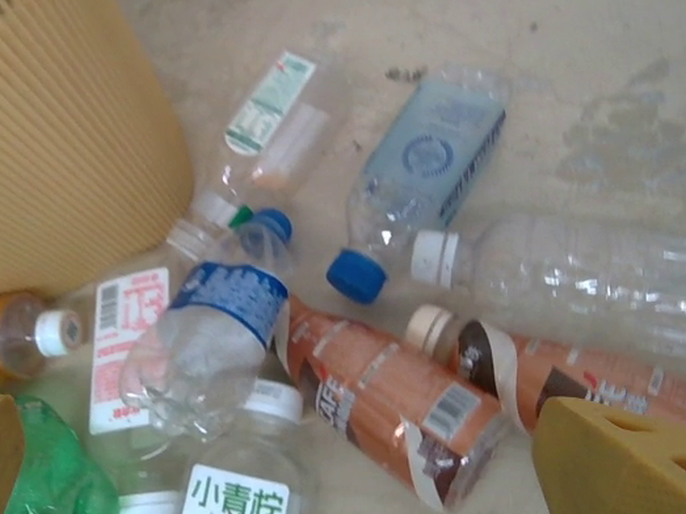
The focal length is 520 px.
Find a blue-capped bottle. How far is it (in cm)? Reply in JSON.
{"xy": [190, 370], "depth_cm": 23.4}
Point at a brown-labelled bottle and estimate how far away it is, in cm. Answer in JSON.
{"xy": [429, 428], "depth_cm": 22.2}
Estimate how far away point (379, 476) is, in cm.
27.5
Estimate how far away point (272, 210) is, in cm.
34.6
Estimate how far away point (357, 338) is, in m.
0.262
